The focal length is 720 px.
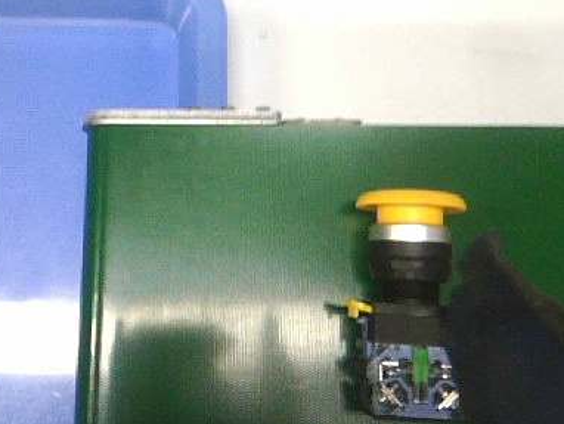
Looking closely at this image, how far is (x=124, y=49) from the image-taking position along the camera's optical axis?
1.148 ft

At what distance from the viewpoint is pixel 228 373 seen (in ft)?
0.861

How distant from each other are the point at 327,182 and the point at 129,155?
3.03 inches

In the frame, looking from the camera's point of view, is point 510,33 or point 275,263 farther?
point 510,33

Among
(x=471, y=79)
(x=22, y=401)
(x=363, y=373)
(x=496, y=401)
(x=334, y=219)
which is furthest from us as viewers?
(x=471, y=79)

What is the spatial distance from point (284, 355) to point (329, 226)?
0.050 meters

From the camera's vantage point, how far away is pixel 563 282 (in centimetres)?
28.6

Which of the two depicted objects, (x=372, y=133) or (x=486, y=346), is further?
(x=372, y=133)

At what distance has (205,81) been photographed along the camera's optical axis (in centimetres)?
31.4

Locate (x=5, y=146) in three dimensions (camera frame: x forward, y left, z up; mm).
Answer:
(338, 133, 31)

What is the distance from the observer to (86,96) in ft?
1.131

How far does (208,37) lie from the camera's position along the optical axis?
319 mm

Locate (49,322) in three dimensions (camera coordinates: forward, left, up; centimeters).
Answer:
(32.7, 10.5, -5.0)

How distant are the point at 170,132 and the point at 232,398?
0.100 m

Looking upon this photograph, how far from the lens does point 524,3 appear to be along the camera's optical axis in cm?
37.6

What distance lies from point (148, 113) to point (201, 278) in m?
0.067

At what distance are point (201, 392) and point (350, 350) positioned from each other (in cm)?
5.5

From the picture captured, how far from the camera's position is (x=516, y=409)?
0.324ft

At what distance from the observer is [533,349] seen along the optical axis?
0.095 m

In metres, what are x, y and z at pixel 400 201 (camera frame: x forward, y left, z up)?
(0.257, -0.041, 0.004)

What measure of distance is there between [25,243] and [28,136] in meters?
0.051

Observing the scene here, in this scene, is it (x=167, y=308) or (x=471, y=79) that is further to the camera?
(x=471, y=79)

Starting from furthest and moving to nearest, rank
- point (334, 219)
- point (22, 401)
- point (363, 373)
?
1. point (22, 401)
2. point (334, 219)
3. point (363, 373)
